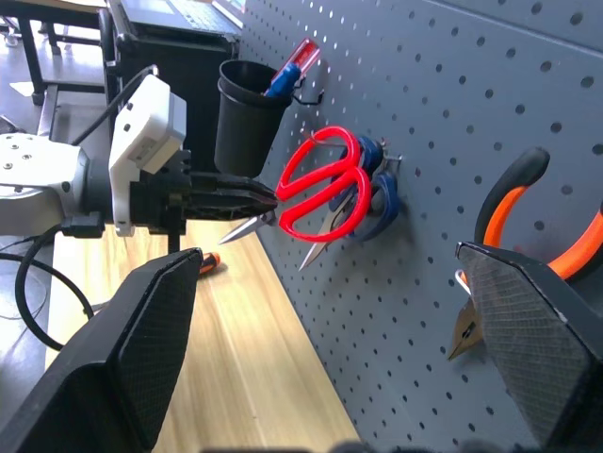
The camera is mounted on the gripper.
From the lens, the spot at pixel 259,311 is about 49 cm away.
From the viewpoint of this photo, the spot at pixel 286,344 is 46 cm away.
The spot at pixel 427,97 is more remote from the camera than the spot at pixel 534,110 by 7 cm.
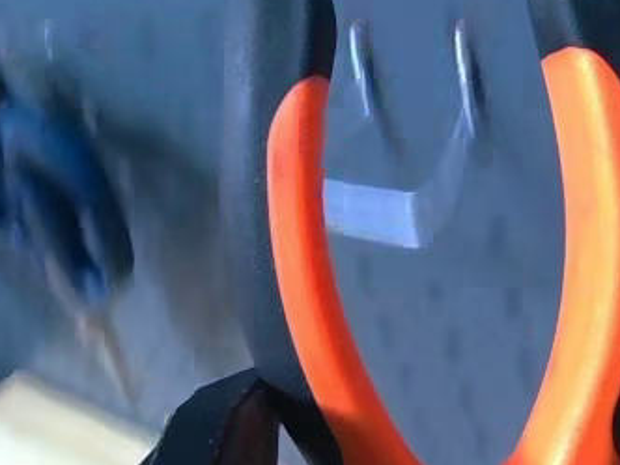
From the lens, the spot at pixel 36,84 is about 27 cm away.
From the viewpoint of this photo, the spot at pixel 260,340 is 9 cm away.
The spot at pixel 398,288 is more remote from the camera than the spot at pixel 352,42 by 5 cm.
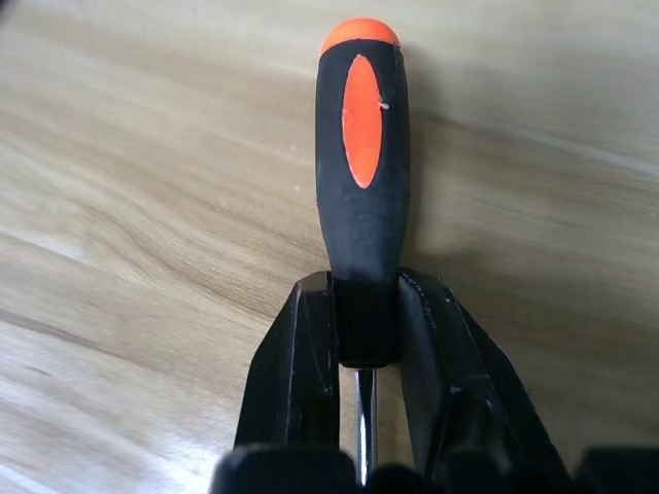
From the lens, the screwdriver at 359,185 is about 9 cm away.
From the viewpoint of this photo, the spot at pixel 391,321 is 9 cm away.
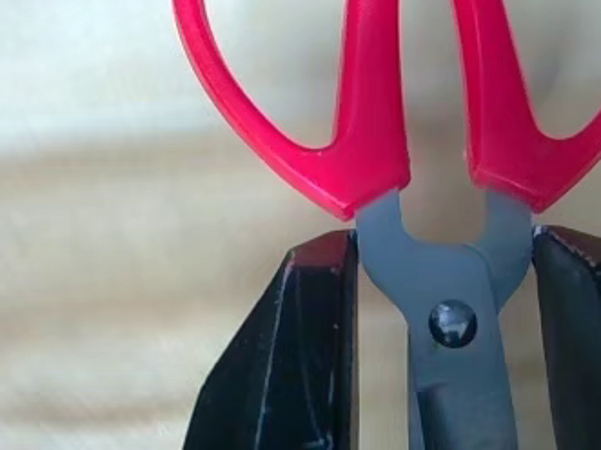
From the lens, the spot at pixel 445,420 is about 9 cm away.
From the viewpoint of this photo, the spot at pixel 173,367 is 17 cm away.
